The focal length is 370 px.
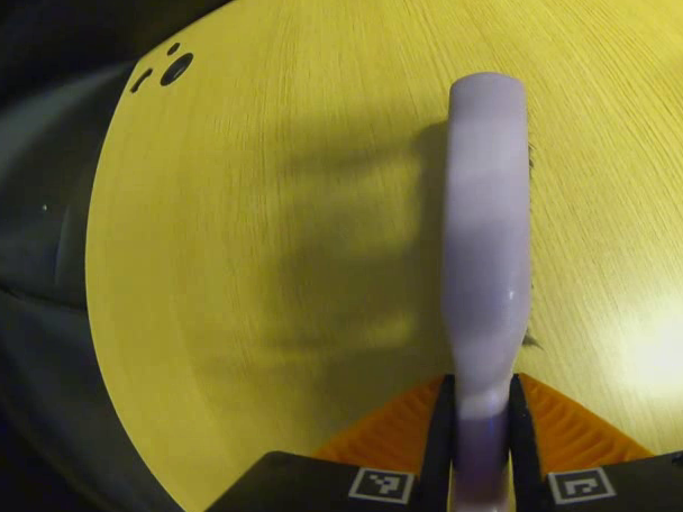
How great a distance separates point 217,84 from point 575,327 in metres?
0.350

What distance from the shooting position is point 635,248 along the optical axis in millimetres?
137

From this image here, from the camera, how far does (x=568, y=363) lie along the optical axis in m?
0.146

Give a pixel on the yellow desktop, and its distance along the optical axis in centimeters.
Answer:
(294,258), 21.7 centimeters

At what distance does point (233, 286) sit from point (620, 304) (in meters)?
0.231

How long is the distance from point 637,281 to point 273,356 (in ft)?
0.703

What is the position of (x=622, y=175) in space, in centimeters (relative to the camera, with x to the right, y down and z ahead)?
(14.6, -4.8, 14.2)

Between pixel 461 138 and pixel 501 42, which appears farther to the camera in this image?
pixel 501 42

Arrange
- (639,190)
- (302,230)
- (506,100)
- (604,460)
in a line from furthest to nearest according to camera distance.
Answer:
(302,230) → (639,190) → (506,100) → (604,460)

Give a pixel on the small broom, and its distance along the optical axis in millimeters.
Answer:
(488, 225), 98 millimeters

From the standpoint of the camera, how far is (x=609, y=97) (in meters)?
0.148

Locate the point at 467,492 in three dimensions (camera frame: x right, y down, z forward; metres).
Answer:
(0.033, 0.098, 0.098)

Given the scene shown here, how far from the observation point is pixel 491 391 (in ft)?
0.318

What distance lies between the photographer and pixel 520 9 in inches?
7.13

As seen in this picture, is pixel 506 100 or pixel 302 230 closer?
pixel 506 100

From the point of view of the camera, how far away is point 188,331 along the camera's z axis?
248mm

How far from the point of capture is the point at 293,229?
22.1 centimetres

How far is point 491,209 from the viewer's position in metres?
0.098
